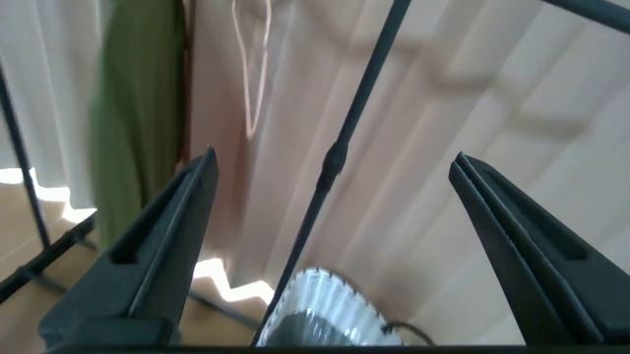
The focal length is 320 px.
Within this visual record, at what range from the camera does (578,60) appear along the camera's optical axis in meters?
0.560

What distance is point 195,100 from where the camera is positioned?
77.7 centimetres

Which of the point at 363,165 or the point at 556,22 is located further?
the point at 363,165

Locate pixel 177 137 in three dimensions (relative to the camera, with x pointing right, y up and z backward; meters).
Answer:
(-0.322, 0.096, -0.763)

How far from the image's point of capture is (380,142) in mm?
738

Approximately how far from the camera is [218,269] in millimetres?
1168

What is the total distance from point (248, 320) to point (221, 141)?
2.058ft

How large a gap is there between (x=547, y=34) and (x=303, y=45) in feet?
1.412

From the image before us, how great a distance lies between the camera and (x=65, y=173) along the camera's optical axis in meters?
1.065

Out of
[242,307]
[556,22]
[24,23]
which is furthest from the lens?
[242,307]

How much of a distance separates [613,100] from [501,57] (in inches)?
8.90

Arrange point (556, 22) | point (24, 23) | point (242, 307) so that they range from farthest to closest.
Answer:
point (242, 307), point (24, 23), point (556, 22)

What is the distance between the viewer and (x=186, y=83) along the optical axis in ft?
2.420

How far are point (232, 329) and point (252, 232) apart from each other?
12.43 inches

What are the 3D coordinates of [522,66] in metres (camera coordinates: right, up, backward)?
(0.383, 0.204, -0.585)

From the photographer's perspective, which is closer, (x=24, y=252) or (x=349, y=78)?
(x=349, y=78)

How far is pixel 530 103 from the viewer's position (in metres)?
0.623

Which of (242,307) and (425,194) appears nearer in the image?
(425,194)

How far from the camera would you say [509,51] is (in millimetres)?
573

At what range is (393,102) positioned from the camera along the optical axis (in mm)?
672

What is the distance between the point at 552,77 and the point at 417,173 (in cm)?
31.8

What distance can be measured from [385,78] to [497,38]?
20.3 centimetres

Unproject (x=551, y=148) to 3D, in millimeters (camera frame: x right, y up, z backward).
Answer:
(504, 61, -674)
